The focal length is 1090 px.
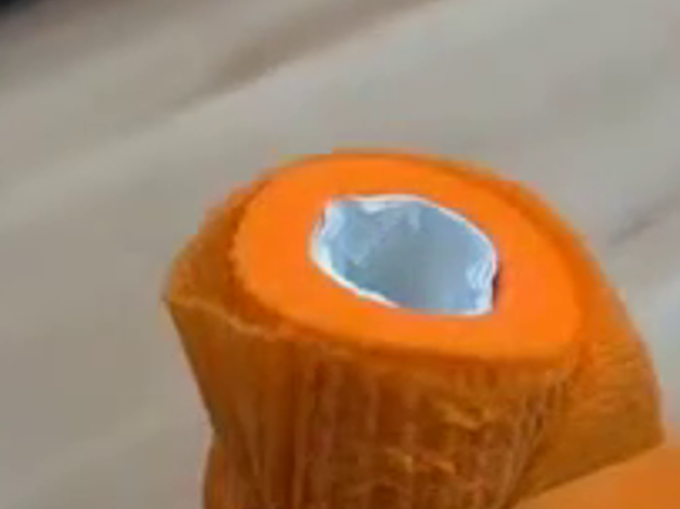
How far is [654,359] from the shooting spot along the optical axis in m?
0.40

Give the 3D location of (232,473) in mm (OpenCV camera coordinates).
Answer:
(-10, 20, 95)

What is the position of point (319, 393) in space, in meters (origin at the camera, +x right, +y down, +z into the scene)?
(-0.002, 0.011, 0.083)

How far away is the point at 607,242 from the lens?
40.5cm

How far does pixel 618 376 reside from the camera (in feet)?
0.33

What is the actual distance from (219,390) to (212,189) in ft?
0.94

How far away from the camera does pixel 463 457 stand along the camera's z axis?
85 mm

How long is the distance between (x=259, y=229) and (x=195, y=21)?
302 mm

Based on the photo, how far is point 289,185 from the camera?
100 mm

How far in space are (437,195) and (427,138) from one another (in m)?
0.29

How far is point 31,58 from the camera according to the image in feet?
1.21

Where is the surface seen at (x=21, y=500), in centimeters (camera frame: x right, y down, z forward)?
(-10.5, 8.1, 34.6)

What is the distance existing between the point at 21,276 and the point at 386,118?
138 mm

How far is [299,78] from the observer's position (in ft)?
1.27

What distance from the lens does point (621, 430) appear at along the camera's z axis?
106mm

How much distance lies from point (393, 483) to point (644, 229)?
344mm

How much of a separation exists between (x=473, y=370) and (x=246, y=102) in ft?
1.01

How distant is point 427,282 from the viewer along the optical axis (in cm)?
10.2
